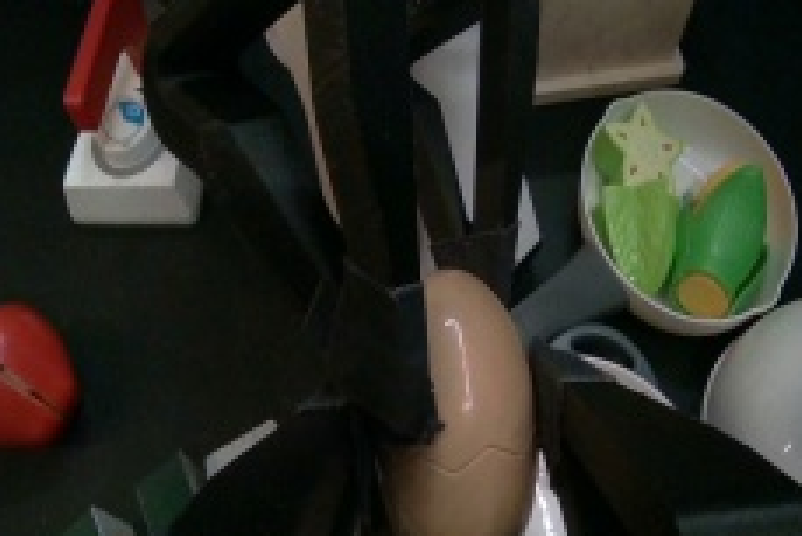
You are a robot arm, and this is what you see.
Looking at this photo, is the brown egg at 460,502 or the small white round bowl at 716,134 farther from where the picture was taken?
Of the brown egg at 460,502 and the small white round bowl at 716,134, the one with the larger depth is the small white round bowl.
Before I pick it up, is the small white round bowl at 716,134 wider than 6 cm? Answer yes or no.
yes
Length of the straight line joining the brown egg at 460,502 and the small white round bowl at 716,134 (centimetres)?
The brown egg at 460,502 and the small white round bowl at 716,134 are 28 cm apart.
